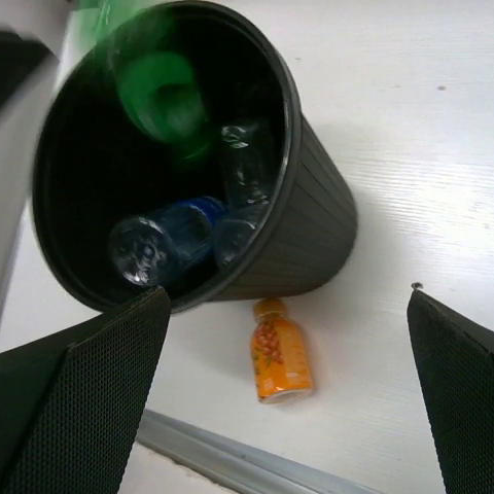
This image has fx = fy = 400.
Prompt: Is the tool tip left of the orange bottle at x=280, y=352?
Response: no

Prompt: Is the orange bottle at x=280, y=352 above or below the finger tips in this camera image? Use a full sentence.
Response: In the camera image, the orange bottle at x=280, y=352 is below the finger tips.

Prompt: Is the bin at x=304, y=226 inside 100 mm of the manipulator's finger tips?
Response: no

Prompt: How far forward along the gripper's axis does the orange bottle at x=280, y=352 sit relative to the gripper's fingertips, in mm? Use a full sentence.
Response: The remaining forward travel before the fingers are even with the orange bottle at x=280, y=352 is 117 mm.

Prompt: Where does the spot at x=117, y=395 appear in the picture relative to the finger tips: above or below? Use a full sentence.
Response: The spot at x=117, y=395 appears below the finger tips in the picture.

